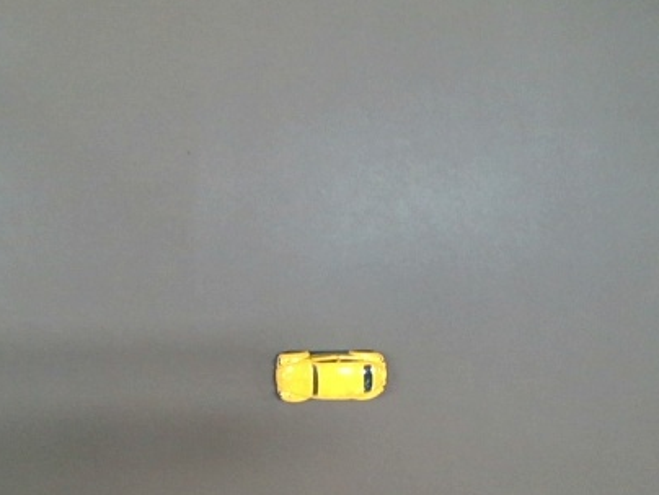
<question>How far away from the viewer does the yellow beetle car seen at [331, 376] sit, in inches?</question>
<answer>Around 23 inches</answer>
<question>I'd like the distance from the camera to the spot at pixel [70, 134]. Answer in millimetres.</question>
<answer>Around 612 millimetres</answer>
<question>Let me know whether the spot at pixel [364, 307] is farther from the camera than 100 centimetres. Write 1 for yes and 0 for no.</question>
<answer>0</answer>
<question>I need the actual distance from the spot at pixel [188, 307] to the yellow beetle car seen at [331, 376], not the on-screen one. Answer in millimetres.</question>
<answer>Around 156 millimetres</answer>
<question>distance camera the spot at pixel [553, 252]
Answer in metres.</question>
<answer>Around 0.63 metres</answer>
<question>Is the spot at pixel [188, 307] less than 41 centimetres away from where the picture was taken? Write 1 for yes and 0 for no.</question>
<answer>0</answer>
